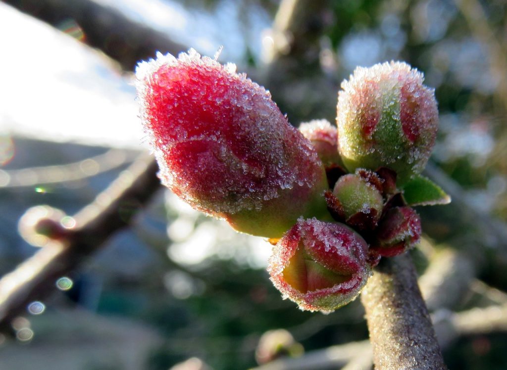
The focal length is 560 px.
How far from the camera would you say the reddish-green bud scale at pixel (227, 145) is? Round it. Answer: 4 centimetres.
Guess how far the flower bud cluster at pixel (294, 167) is from the lens. Round it. Answer: 4 centimetres.
How far off is the green leaf from whoever took this picture? Round it. Answer: 4 centimetres.
What's the z-distance of the small side bud on branch at pixel (386, 119) from the camera? Round it. Answer: 4 centimetres.
I'm checking: the spot at pixel (246, 124) further than 2 centimetres from the camera? Return a boolean. Answer: True
